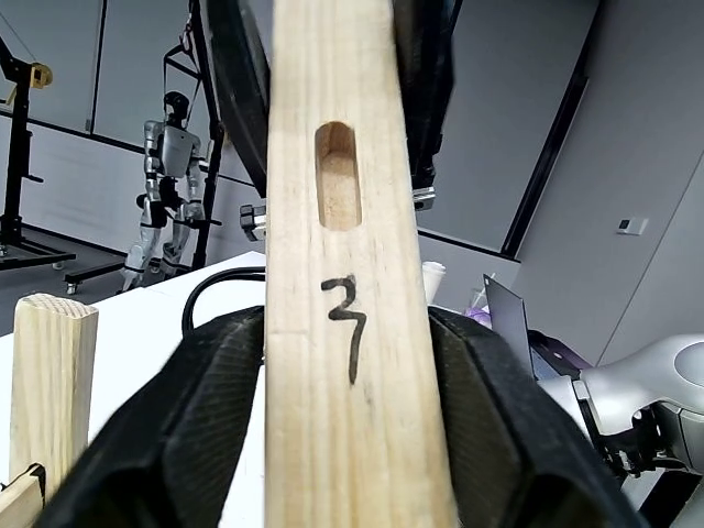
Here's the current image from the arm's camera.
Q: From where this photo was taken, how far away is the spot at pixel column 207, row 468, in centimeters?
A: ~6.0 centimeters
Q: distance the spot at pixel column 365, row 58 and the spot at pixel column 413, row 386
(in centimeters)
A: ~9.6 centimeters
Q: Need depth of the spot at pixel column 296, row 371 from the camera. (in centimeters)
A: ~7.7 centimeters
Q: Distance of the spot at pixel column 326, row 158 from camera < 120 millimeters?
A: yes
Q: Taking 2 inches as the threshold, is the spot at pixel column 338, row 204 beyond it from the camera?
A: yes
